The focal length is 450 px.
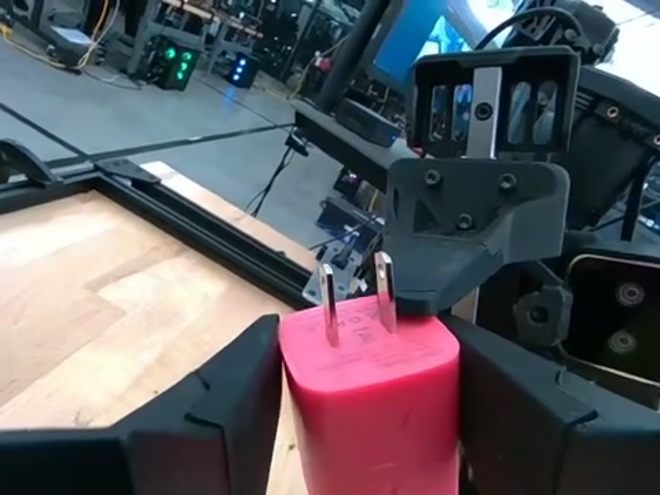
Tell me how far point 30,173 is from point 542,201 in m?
0.475

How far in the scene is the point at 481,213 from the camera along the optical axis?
14.9 cm

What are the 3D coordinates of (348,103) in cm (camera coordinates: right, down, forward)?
(3.9, -30.7, 95.6)

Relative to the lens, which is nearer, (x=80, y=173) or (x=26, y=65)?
(x=80, y=173)

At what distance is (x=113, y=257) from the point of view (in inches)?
16.89

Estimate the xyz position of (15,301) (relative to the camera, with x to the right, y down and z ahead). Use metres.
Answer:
(-0.236, 0.041, 0.325)

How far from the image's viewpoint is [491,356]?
0.081 metres

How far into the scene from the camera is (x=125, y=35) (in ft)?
13.342

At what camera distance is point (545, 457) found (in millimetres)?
64

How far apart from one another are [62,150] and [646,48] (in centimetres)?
466.9

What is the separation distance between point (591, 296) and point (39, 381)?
0.317 m

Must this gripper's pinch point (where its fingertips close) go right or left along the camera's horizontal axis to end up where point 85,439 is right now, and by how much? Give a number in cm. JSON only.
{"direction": "left", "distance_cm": 2.6}

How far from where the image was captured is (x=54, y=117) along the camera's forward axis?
102.97 inches

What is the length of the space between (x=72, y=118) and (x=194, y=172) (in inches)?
31.68

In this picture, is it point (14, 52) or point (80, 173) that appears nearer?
point (80, 173)

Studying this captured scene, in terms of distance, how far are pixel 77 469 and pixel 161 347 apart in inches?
13.95

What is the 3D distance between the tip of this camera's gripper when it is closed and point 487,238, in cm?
4.7

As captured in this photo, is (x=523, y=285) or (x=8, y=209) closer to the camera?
(x=523, y=285)

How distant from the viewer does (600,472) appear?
0.054m

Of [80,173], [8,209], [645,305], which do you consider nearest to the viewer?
[645,305]

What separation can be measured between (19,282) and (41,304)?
29 mm

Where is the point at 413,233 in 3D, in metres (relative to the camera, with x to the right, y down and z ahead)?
(0.024, -0.004, 0.132)

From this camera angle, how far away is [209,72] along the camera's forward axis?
15.864ft

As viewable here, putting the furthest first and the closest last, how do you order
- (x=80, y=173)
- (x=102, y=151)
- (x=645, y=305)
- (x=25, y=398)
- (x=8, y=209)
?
(x=102, y=151) → (x=80, y=173) → (x=8, y=209) → (x=25, y=398) → (x=645, y=305)

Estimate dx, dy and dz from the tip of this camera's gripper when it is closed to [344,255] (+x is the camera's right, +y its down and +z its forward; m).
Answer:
(0.014, -0.009, 0.545)

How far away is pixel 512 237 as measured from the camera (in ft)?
0.459

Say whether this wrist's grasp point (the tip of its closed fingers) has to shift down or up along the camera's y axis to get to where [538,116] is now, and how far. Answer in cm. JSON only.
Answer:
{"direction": "up", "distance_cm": 6.7}
